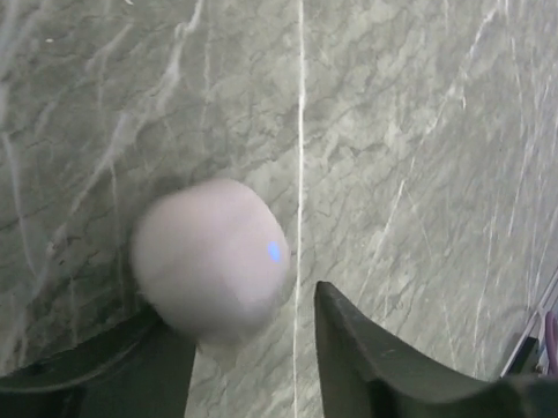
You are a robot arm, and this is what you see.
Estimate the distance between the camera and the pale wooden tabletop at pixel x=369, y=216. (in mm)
Not found.
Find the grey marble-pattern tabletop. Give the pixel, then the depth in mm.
x=426, y=127, 257 mm
